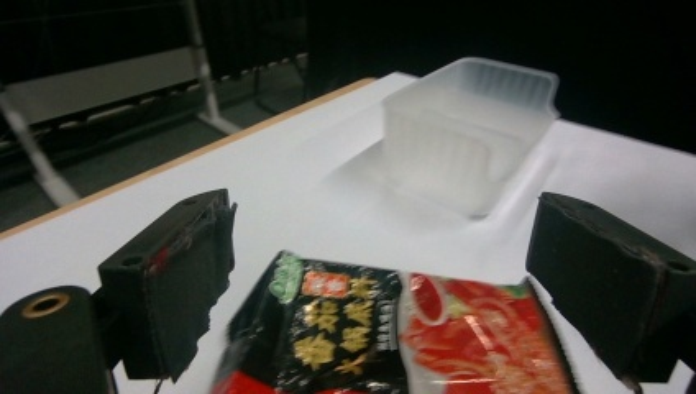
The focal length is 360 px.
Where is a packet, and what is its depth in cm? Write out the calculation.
Pixel: (347, 329)
Endpoints: (230, 322), (549, 322)
Apparent size = 549 - 230 = 319 px
Real size ≈ 21.1 cm
Depth = focal length * real size / apparent size = 360 * 21.1 / 319 = 23.8 cm
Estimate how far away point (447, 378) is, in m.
0.201
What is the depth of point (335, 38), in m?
1.535
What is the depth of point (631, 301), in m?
0.066
